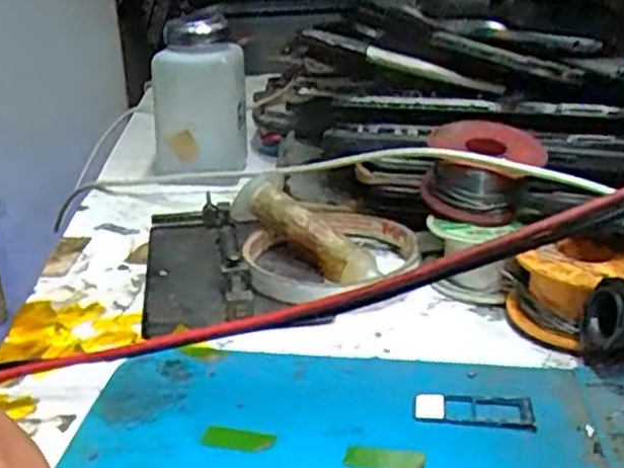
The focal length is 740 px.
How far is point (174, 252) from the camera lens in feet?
1.226

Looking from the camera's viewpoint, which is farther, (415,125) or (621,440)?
(415,125)

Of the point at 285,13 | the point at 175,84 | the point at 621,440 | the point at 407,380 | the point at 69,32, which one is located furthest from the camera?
the point at 285,13

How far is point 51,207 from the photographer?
1.487 m

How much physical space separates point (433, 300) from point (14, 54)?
135.5 centimetres

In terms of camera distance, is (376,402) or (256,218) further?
(256,218)

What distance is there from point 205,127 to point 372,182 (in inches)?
5.90

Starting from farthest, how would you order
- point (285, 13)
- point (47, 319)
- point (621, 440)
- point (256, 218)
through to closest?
point (285, 13), point (256, 218), point (47, 319), point (621, 440)

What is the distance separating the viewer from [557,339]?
28.4 cm

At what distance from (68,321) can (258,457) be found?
123mm

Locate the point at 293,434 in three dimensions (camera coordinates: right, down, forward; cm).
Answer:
(-0.6, 6.5, 23.9)

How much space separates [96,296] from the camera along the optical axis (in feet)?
1.089

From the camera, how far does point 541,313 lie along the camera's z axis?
0.290 meters

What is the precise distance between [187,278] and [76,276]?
57mm

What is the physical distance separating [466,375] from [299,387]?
0.060 meters

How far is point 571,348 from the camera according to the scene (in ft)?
0.914

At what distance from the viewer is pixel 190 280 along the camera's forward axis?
13.25 inches

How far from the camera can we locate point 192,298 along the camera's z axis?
0.319 meters

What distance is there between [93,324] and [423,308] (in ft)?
0.457

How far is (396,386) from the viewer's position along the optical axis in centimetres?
26.0

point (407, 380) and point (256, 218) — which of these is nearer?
point (407, 380)

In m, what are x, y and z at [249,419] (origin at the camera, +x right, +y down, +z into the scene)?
(-0.021, 0.062, 0.246)

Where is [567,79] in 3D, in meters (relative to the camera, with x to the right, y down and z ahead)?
(0.120, -0.073, 0.349)
